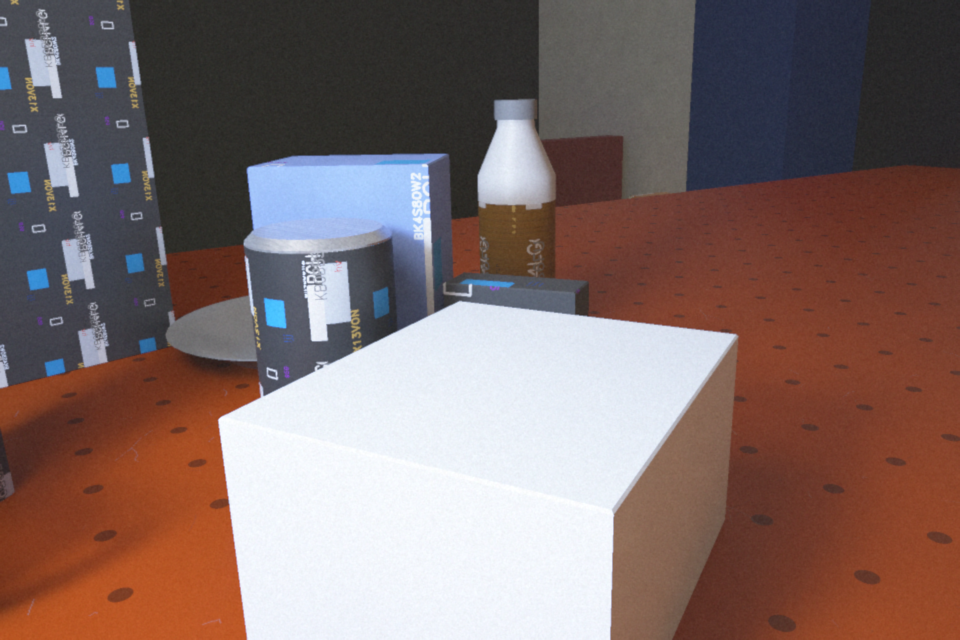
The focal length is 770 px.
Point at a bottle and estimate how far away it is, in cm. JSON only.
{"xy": [517, 197], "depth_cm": 53.6}
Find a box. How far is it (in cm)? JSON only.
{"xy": [485, 482], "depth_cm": 19.8}
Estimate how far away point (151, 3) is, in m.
2.697
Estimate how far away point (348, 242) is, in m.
0.327
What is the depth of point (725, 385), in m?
0.296
